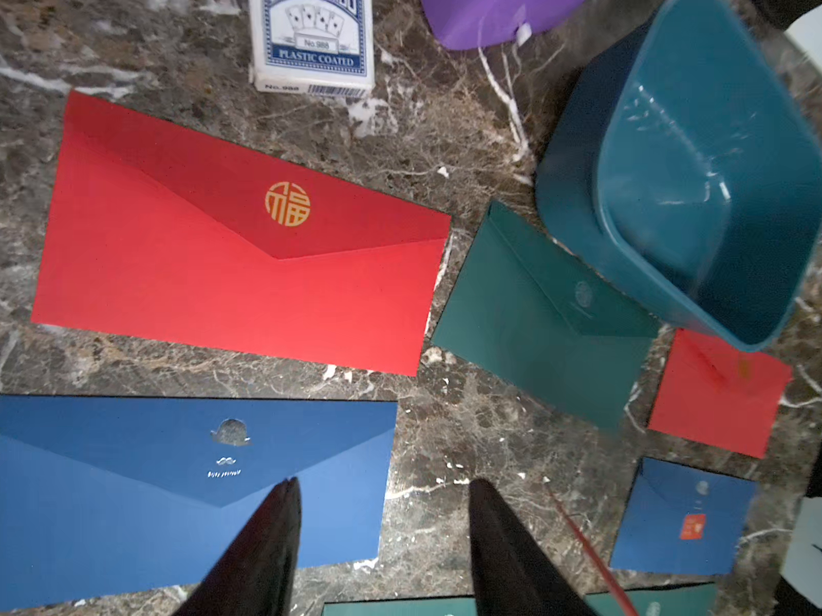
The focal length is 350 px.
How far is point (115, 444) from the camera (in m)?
0.192
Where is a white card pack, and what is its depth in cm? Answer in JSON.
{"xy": [311, 49], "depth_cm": 18.6}
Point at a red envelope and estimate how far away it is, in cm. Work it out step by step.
Position in the image: (191, 276)
Endpoints: (228, 349), (260, 153)
Size in pixels = √((260 - 228)² + (349 - 153)²) = 199 px
Physical size ≈ 11.0 cm
Distance = focal length · physical size / size in pixels = 350 · 11.0 / 199 = 19.3 cm
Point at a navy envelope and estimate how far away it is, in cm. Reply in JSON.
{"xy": [106, 506], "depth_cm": 19.4}
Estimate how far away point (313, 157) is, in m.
0.212
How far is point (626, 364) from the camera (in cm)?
32.2
